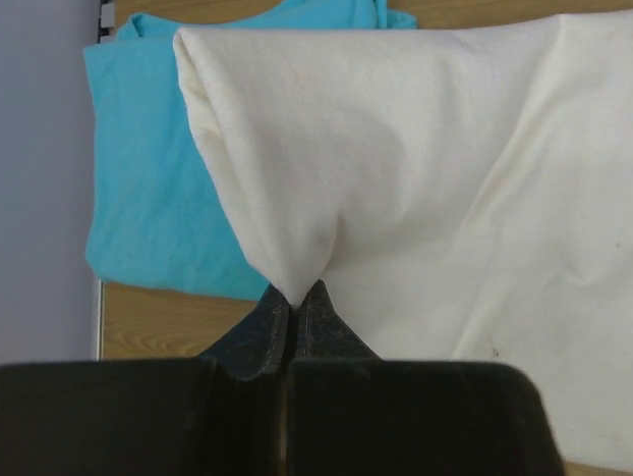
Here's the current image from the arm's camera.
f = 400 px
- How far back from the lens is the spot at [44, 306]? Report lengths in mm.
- Approx. 367mm.
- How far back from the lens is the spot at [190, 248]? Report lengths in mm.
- Approx. 298mm.
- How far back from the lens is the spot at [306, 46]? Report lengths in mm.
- Approx. 187mm.
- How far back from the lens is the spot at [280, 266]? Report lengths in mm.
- Approx. 127mm.
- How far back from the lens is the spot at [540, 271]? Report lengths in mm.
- Approx. 220mm.
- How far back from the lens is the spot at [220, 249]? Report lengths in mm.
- Approx. 289mm.
